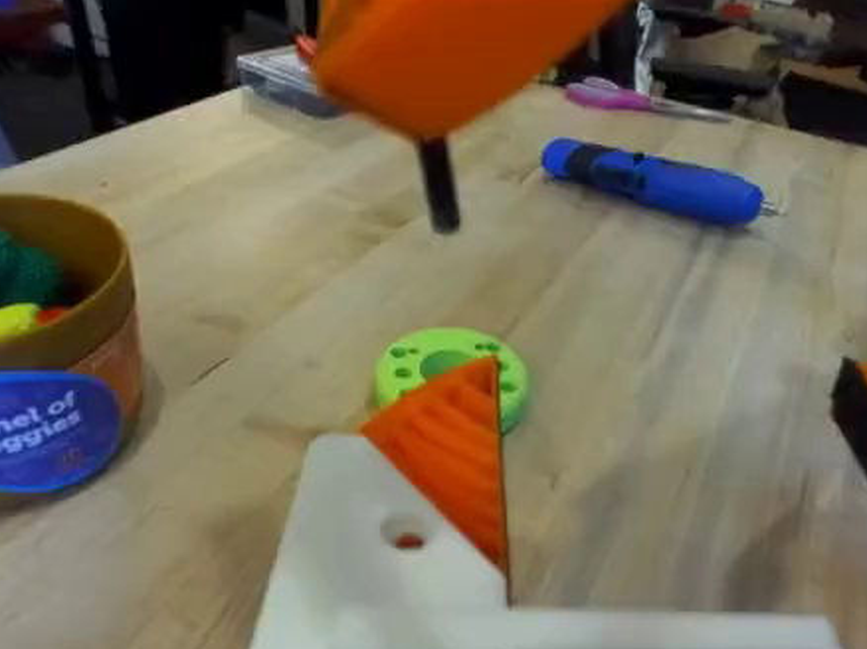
Query: How wide is the blue screwdriver at <689, 190>, so I know how far to open the claw?
Result: 4.4 centimetres.
Query: From where this photo was taken, how far away is the green disc at <434, 349>?
Result: 42.9 centimetres.
Query: distance the green disc at <434, 349> and the blue screwdriver at <689, 190>
Result: 32.6 centimetres.
Query: The blue screwdriver at <689, 190>: how long?
Result: 23.6 centimetres.
